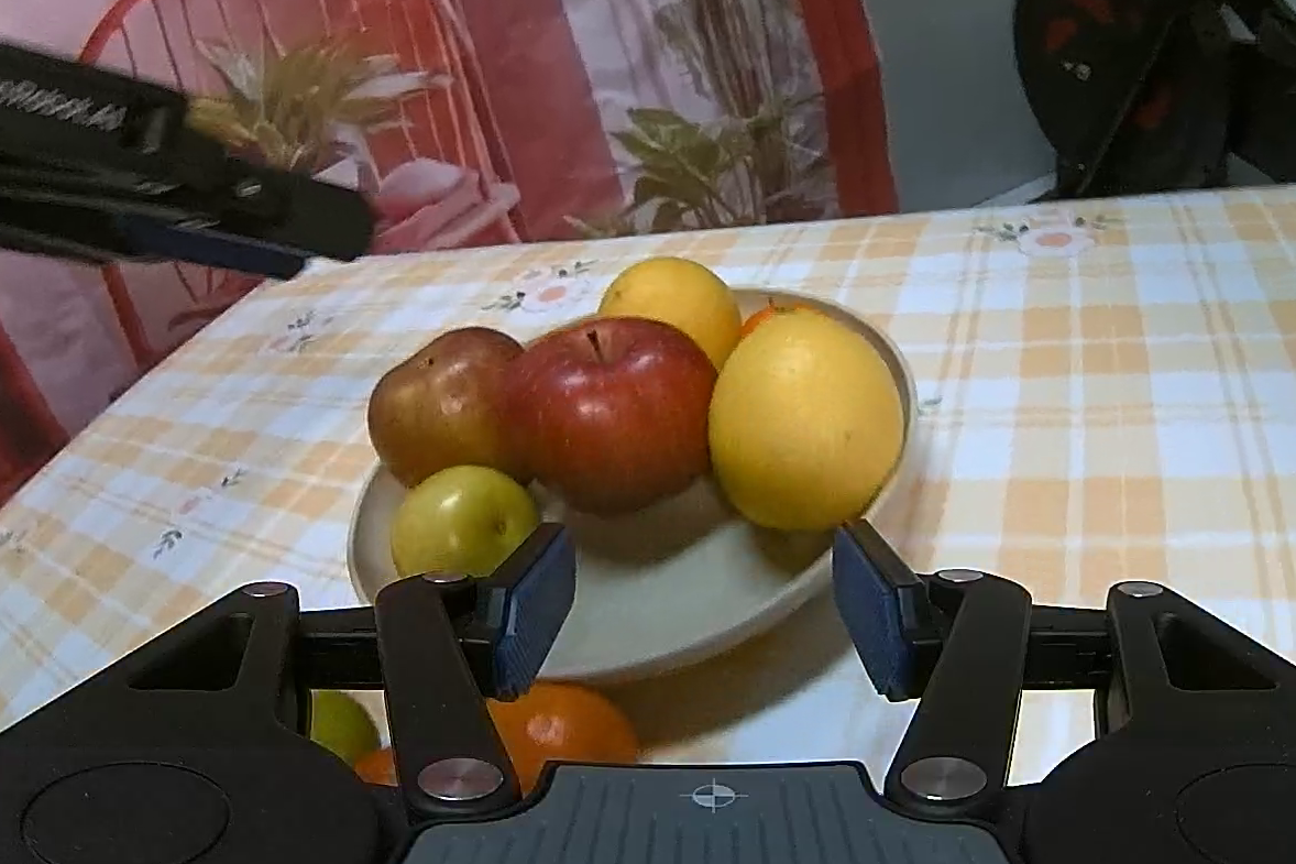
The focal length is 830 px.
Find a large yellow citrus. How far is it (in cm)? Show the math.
Pixel: (809, 425)
Endpoints: (770, 528), (842, 323)
Apparent size = sqrt((842 - 770)^2 + (528 - 323)^2) = 217 px
True size: about 6.0 cm
Depth = focal length * true size / apparent size = 830 * 6.0 / 217 = 22.9 cm
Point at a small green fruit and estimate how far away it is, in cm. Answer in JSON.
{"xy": [464, 521], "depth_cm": 22.7}
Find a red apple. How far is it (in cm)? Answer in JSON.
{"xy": [616, 414], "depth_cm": 23.7}
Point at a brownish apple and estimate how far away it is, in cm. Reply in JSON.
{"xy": [446, 414], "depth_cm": 26.5}
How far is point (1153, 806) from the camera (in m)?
0.049
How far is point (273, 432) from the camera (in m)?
0.402
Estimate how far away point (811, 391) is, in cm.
21.6
